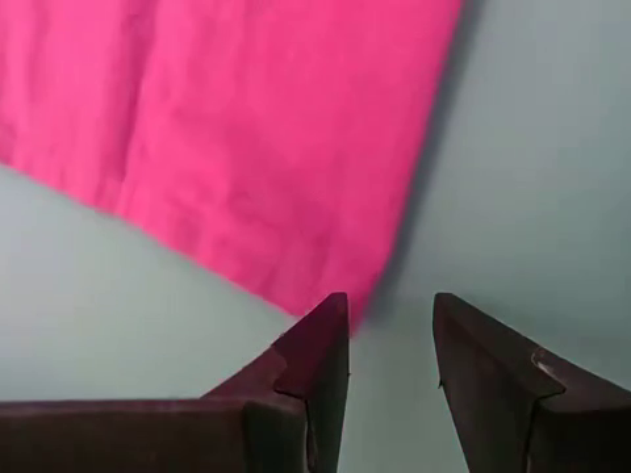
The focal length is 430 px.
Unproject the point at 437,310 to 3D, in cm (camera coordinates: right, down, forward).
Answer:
(2.9, 1.8, 9.9)

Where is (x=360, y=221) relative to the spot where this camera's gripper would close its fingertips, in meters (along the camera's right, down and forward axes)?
(-0.006, -0.024, 0.019)

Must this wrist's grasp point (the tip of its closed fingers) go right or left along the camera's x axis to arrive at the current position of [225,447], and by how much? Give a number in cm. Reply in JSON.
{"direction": "left", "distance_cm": 2.7}

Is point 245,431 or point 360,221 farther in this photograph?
point 360,221

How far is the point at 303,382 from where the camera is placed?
0.063 metres

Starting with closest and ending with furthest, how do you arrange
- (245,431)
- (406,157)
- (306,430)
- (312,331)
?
(245,431) → (306,430) → (312,331) → (406,157)

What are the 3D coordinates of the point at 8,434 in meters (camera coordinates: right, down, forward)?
(-0.026, 0.017, 0.038)

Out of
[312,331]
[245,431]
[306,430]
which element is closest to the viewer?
[245,431]

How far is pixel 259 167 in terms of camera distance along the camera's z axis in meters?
0.133

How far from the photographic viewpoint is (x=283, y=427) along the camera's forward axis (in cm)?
4.7

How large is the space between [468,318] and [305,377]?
0.039 m

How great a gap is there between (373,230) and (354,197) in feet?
0.037

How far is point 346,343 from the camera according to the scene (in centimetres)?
9.4

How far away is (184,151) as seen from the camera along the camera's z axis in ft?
0.461

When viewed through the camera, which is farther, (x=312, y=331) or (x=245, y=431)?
(x=312, y=331)

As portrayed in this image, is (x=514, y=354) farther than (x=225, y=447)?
Yes

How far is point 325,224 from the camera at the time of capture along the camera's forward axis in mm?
130

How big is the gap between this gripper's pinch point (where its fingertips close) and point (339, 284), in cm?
2.7

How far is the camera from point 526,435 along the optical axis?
5.8cm

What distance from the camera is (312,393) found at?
0.202 ft

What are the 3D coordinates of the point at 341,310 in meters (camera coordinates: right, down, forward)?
(0.006, 0.017, 0.095)

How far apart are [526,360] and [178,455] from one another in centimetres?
5.4

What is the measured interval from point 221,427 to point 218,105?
0.380ft

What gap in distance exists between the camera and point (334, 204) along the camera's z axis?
0.128m
